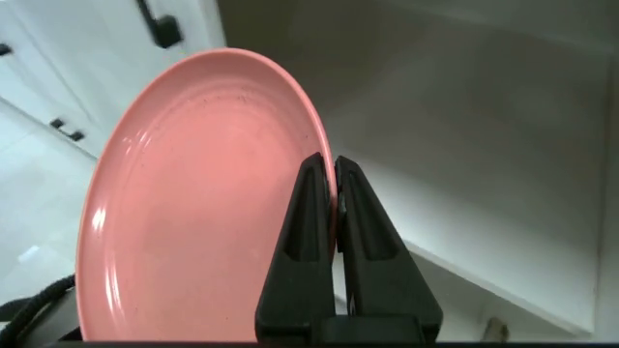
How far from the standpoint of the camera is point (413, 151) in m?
0.380

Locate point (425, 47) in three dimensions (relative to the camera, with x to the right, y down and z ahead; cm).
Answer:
(18.0, -19.8, 49.0)

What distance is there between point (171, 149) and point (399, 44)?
0.428m

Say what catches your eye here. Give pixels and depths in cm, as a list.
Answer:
- plate (193, 193): 18.2 cm

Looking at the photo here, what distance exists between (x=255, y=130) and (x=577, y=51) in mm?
526

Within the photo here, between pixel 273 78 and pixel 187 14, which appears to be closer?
pixel 273 78

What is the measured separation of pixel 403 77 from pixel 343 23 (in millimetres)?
166

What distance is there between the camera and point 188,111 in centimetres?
18.8

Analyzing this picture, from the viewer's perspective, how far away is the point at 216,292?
0.538ft

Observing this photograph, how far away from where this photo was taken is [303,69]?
48.9cm

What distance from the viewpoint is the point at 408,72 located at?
0.462m

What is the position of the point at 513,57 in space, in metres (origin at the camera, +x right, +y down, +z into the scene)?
(0.298, -0.172, 0.459)

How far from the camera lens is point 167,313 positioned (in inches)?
6.82

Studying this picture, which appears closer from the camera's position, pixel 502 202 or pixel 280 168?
pixel 280 168

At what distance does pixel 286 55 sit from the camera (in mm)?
511

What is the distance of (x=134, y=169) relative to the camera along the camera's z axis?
200 millimetres

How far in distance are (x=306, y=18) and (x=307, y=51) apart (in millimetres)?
90

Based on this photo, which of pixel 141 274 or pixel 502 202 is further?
pixel 502 202
